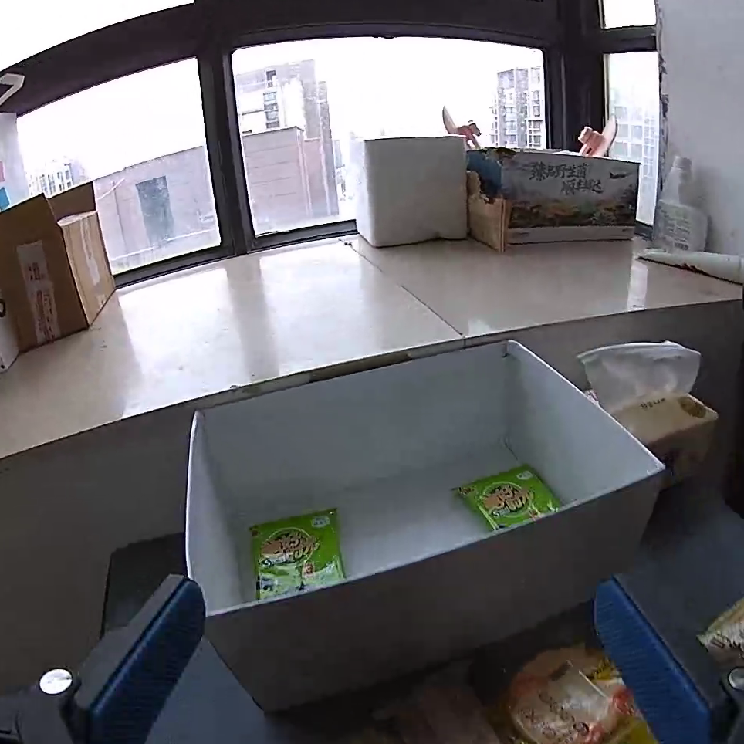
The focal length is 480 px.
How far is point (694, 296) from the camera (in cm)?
51.7
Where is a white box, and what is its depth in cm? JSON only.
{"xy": [380, 444], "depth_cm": 43.1}
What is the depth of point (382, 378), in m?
0.400
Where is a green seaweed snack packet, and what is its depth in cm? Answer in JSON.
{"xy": [512, 497], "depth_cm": 40.7}
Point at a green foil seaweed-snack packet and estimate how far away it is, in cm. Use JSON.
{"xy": [298, 556], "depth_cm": 36.8}
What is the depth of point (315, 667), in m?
0.256
